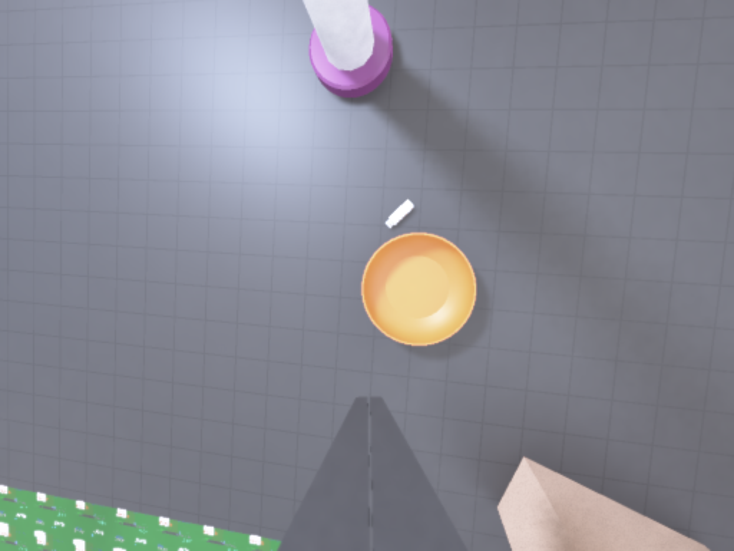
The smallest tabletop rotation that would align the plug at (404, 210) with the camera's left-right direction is 43 degrees.
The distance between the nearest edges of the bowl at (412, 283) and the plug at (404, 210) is 0.022 m.
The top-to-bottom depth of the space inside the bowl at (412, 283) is 0.028 m.
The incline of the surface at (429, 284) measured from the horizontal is 0 degrees.
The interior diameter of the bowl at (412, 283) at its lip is 0.112 m.
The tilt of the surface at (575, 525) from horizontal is 90 degrees.
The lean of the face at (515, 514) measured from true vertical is 0 degrees.
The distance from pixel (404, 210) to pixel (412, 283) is 0.081 m.
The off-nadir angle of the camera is 9 degrees.
